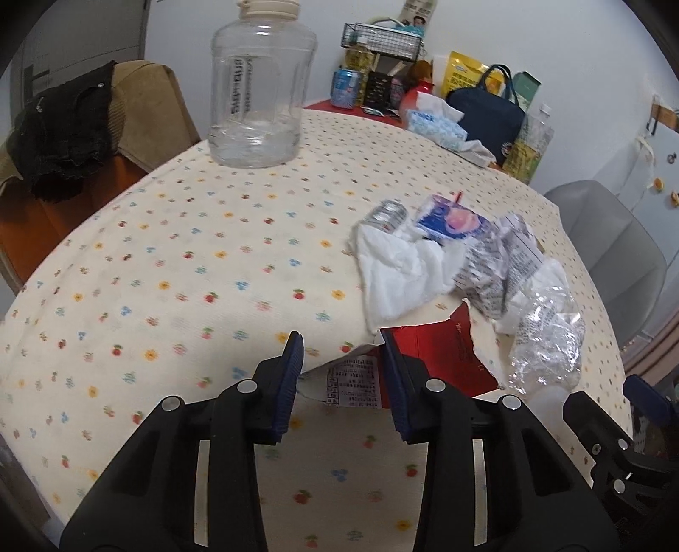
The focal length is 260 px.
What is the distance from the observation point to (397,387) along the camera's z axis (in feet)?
0.271

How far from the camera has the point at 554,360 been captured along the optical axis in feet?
0.418

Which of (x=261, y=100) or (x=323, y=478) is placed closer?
(x=323, y=478)

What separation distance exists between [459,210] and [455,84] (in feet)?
2.207

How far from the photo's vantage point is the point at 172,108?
0.334 meters

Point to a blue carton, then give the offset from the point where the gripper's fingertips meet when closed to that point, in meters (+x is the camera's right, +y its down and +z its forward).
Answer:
(449, 218), offset (0.104, -0.084, 0.096)

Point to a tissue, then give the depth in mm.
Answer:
[399,271], 162 mm

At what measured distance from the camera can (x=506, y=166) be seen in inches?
21.06

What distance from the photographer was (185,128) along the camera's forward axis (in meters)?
0.369

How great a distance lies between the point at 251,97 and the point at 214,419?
0.924ft

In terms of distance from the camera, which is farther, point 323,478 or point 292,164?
point 292,164

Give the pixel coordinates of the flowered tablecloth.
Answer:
(169, 263)

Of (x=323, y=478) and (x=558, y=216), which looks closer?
(x=323, y=478)

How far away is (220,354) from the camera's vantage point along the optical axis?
12.6cm

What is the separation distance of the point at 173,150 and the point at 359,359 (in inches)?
17.96

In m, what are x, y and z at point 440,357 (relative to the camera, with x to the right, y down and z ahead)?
(0.046, 0.039, 0.107)

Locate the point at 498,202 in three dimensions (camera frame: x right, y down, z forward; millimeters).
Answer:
(265, -115, 366)

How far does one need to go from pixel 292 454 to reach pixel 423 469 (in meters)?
0.068

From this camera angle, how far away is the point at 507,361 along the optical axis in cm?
15.7

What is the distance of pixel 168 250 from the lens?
167 millimetres
